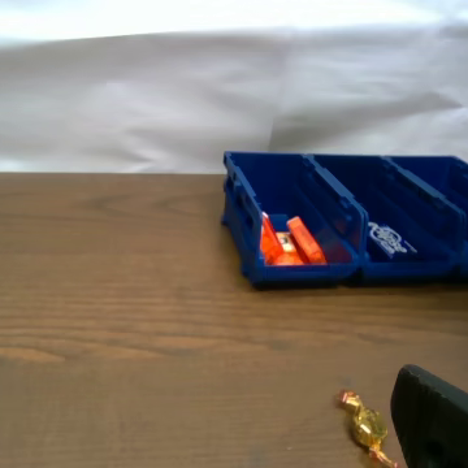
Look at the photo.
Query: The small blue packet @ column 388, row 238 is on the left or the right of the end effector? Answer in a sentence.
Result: Pretty sure it's right.
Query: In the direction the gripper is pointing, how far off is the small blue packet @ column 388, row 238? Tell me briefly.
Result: 33.9 centimeters from the fingertips.
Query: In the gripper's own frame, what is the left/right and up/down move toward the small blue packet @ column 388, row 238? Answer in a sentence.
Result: Shift 19.8 centimeters to the right and 12.8 centimeters down.
